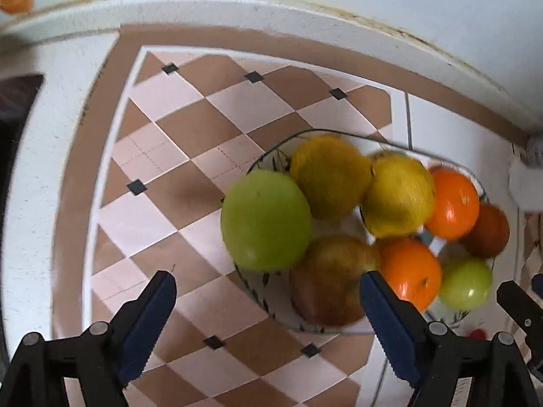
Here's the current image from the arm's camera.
> Could you tell me the width of the green apple at <264, 216>?
0.052 m.
> nearer the camera? the green apple at <264, 216> or the patterned plate at <269, 289>
The green apple.
